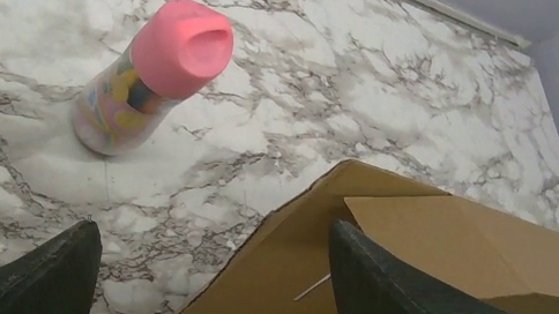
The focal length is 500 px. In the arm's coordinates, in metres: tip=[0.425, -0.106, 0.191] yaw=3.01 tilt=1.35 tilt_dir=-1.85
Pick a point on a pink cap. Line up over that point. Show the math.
Pink cap: at (183, 42)
Where the gripper would land: (49, 309)
Offset right in the picture ≈ 0.008 m
Offset up in the picture ≈ 0.101 m
Picture right, in the arm's axes = (cos(yaw), sin(yaw)) = (cos(3.01), sin(3.01)) = (-0.991, 0.131)
Picture up, in the arm's axes = (-sin(yaw), cos(yaw)) = (-0.131, -0.991)
Move = offset right × picture right + offset up × picture up = 0.008 × (-0.991, 0.131) + 0.101 × (-0.131, -0.991) = (-0.021, -0.099) m
Goal = tip + move = (0.425, -0.106) + (-0.021, -0.099) = (0.404, -0.205) m
Distance to move = √((-0.021)² + (-0.099)²) = 0.101 m
Lined up before moving (within 0.02 m)? 0.101 ≥ 0.02, so no
